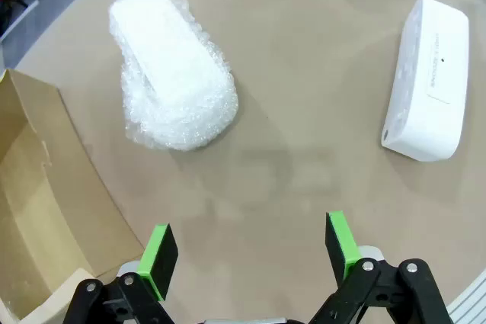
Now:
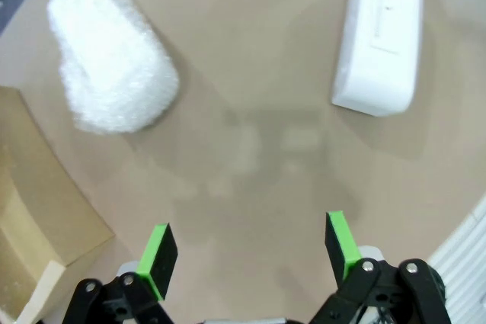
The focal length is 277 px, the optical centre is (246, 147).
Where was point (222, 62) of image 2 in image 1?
[279, 94]
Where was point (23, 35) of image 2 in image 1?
[70, 35]
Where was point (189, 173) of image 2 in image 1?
[233, 199]
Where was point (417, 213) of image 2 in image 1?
[445, 256]
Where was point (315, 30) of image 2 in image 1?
[369, 74]
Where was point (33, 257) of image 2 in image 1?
[49, 259]
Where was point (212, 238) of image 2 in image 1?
[248, 266]
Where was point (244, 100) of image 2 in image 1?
[297, 133]
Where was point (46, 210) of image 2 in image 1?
[79, 216]
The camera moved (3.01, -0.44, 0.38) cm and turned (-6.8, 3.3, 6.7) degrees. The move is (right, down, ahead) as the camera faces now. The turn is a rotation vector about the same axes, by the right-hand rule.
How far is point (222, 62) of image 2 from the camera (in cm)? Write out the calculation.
Match in image 1: (279, 94)
Lens distortion: small
Corrected for the turn = (279, 94) rotated by (6.8, -3.3, -6.7) degrees = (255, 57)
Disparity in x = 255 − 222 = 33 px
Pixels from centre = 255 − 246 = 9 px
Depth = (focal length × move right − pixels from centre × move ahead) / disparity = (277 × 3.01 − 9 × 0.38) / 33 = (833.77 − 3.42) / 33 = 830.35 / 33 = 25.2 cm
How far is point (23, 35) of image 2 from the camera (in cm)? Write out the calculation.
Match in image 1: (70, 35)
Lens distortion: too large to triangulate
Estimated depth ≈ 26.9 cm
